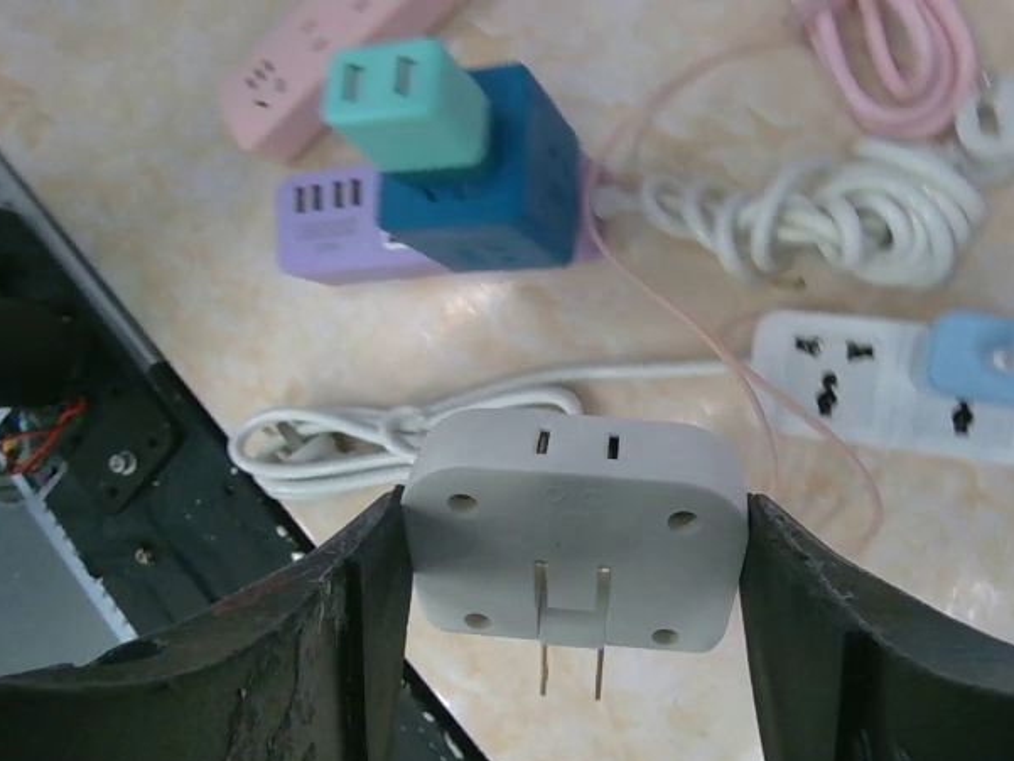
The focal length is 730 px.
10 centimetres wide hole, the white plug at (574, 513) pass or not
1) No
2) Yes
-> 2)
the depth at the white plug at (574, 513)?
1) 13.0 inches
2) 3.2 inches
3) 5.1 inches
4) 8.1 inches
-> 3)
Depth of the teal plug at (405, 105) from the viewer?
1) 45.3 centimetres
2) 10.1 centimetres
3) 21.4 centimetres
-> 3)
